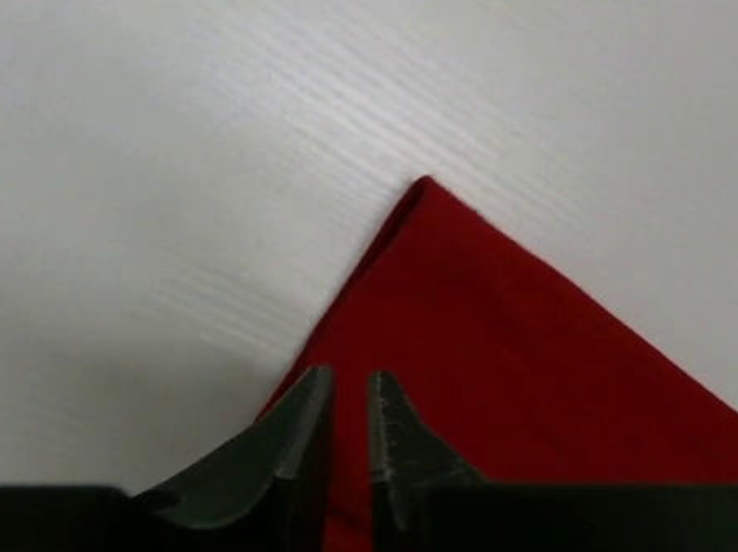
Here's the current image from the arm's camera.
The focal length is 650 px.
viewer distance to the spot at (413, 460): 8.9 centimeters
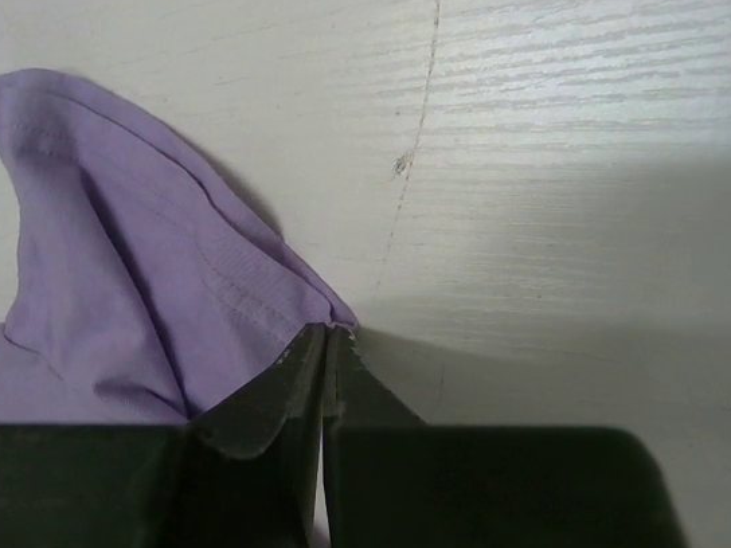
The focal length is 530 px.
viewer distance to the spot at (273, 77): 14.6 centimeters
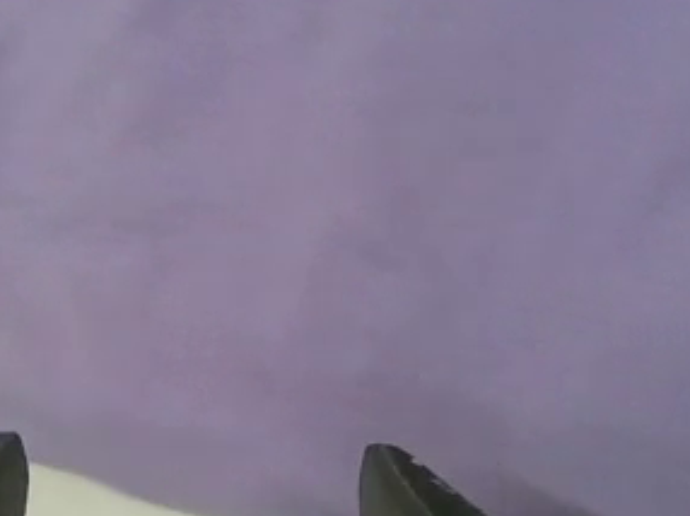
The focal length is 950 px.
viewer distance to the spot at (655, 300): 20.3 centimeters
